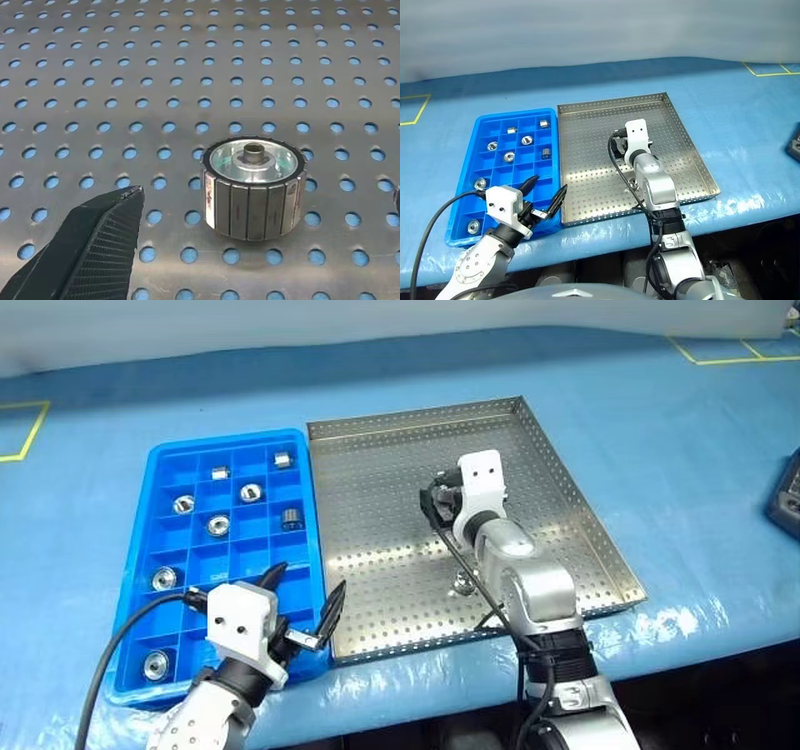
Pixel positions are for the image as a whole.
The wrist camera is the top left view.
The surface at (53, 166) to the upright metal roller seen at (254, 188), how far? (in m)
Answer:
About 0.11 m, straight-line.
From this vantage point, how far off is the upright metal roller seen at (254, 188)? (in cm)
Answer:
Estimated at 13 cm.
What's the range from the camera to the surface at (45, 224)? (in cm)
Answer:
About 17 cm from the camera.
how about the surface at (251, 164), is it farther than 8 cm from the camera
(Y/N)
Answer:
Y.
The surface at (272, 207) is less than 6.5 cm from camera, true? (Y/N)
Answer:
N.
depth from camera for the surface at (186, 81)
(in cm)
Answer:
I'd estimate 22 cm.
